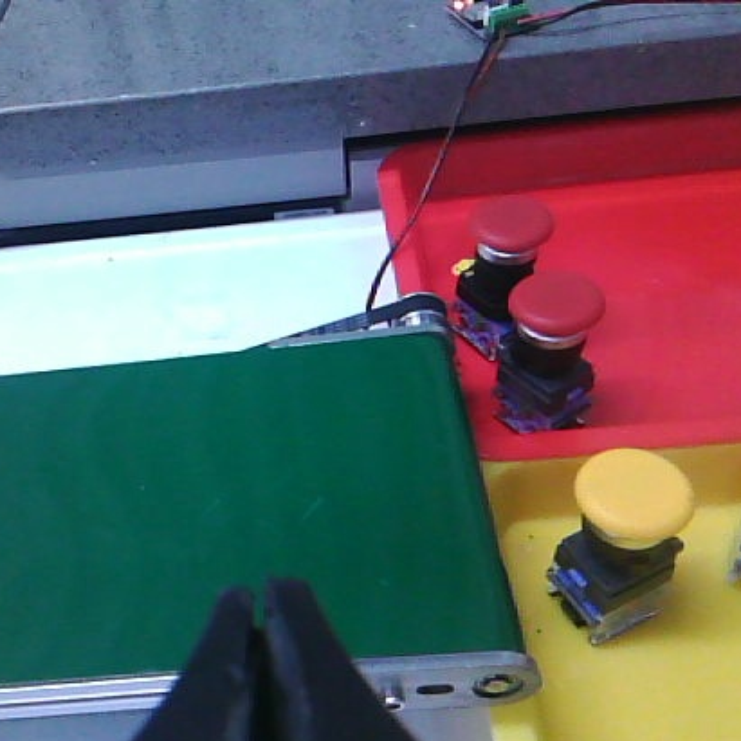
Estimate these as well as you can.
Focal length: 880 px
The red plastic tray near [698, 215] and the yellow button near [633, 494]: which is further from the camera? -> the red plastic tray
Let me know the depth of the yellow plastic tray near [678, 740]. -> about 0.311 m
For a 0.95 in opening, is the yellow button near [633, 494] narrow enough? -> no
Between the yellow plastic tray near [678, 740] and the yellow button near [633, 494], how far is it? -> about 0.091 m
